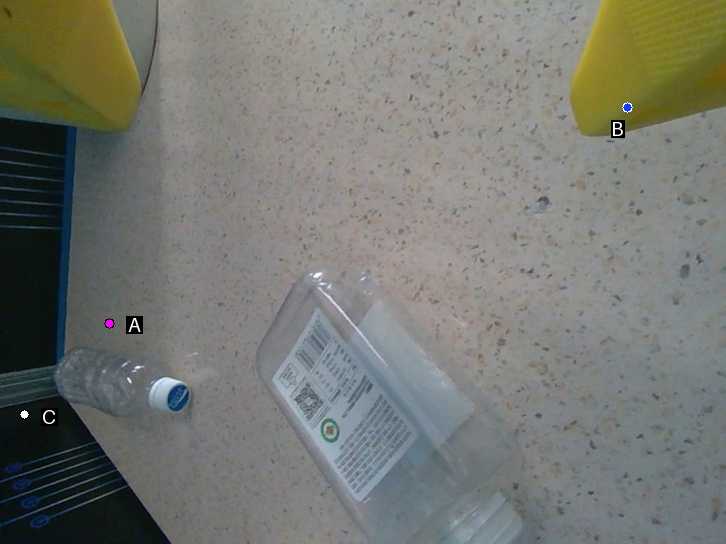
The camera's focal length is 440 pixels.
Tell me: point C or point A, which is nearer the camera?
Point A.
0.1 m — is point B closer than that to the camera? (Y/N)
Y.
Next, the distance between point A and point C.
Around 0.256 m.
